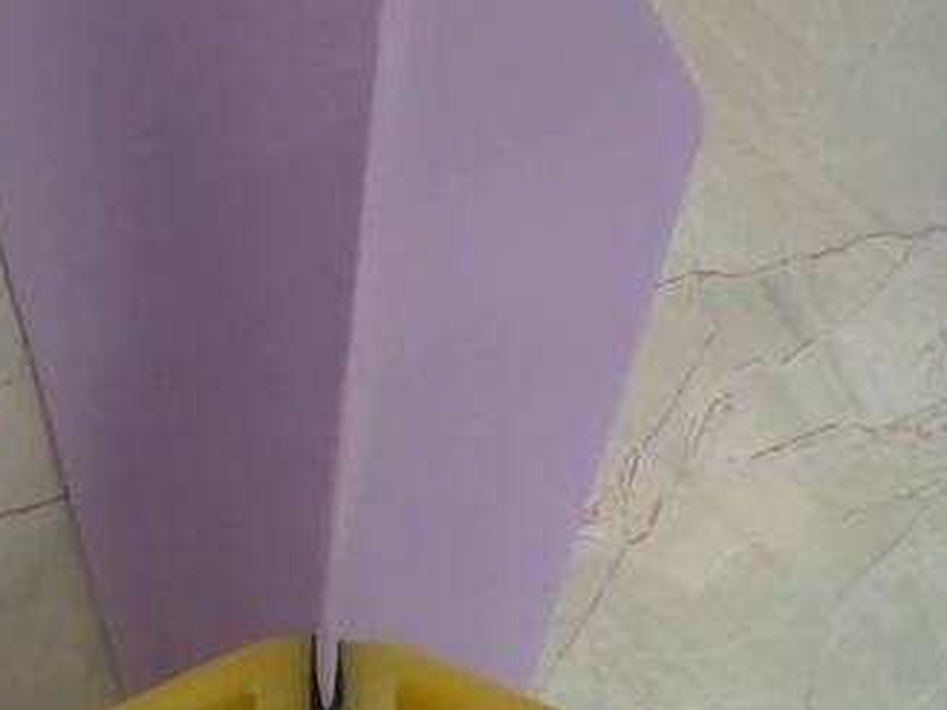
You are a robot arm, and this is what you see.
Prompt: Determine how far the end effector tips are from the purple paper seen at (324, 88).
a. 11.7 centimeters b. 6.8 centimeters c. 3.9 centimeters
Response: b. 6.8 centimeters

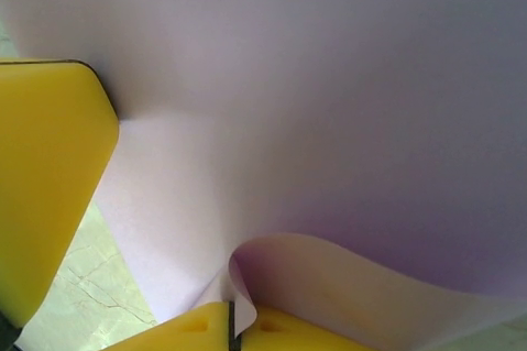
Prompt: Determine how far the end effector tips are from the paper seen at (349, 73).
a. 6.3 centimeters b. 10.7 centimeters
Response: a. 6.3 centimeters

